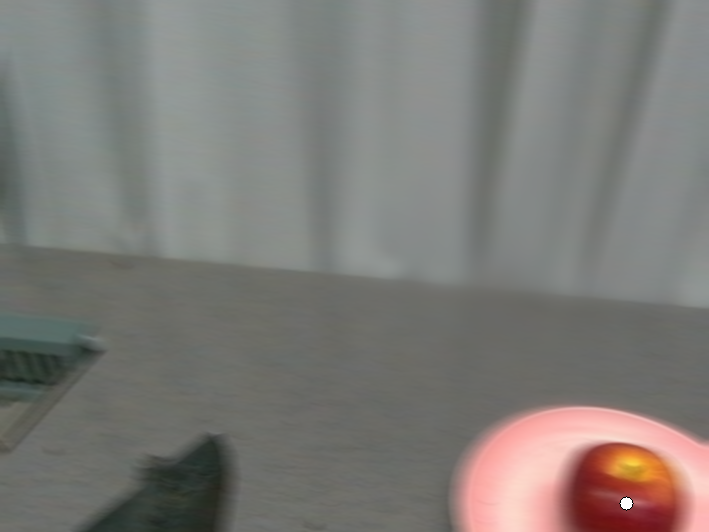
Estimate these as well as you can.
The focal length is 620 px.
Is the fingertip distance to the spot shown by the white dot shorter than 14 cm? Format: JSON {"estimate": false}
